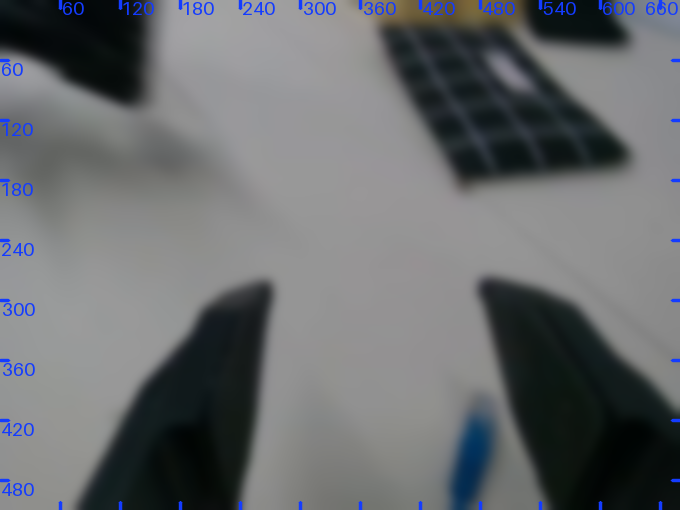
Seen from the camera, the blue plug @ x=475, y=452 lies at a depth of 162 mm.
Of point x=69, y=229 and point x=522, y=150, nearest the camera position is point x=69, y=229.
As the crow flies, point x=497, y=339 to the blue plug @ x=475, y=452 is 91 mm.
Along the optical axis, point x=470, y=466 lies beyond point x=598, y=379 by 98 mm.
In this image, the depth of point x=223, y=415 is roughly 65 mm.
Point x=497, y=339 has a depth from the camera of 94 mm.
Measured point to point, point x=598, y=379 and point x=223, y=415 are 56 mm apart.
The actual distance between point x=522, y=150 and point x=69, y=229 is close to 286 mm.
